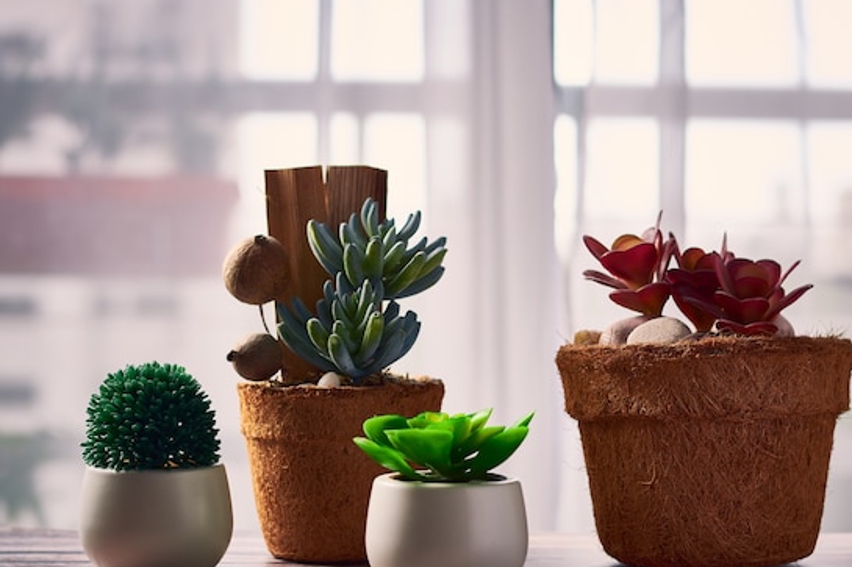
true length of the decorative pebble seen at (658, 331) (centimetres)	3
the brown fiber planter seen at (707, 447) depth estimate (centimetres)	87
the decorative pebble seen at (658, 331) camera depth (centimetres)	88
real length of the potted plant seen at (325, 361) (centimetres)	21
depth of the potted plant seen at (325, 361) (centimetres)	90
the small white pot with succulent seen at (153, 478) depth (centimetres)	84
